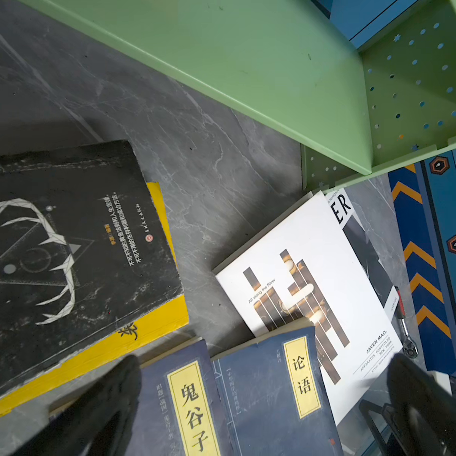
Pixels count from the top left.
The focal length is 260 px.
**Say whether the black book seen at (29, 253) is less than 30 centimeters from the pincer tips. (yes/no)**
Yes

